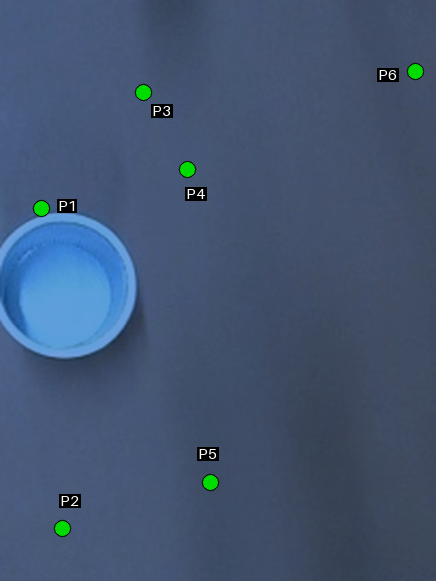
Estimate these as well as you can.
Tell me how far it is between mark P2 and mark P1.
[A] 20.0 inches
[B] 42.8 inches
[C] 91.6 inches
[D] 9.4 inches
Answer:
[D] 9.4 inches
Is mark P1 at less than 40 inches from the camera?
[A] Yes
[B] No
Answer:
[A] Yes
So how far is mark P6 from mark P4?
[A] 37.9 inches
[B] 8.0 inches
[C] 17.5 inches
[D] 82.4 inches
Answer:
[B] 8.0 inches
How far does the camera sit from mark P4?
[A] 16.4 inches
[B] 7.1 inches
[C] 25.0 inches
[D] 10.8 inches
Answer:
[C] 25.0 inches
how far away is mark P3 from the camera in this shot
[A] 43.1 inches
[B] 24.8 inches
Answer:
[B] 24.8 inches
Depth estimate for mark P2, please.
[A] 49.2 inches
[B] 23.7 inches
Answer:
[B] 23.7 inches
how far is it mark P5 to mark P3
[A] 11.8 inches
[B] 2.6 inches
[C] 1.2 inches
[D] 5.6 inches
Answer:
[A] 11.8 inches
